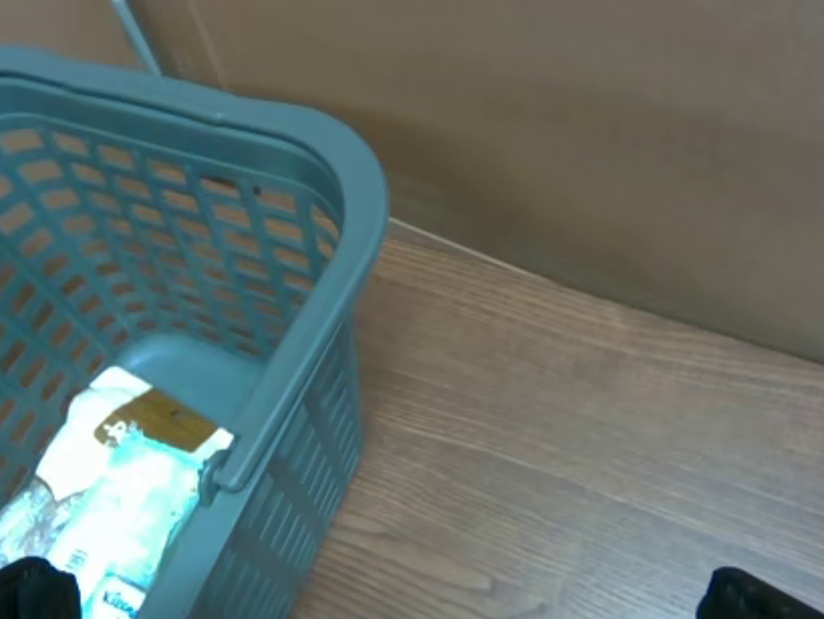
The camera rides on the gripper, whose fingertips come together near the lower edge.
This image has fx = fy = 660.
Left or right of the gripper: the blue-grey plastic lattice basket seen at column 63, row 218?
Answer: left
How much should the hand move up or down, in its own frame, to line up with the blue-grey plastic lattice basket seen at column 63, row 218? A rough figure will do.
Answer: down 3 cm
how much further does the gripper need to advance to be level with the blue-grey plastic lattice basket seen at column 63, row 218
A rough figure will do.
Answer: 36 cm
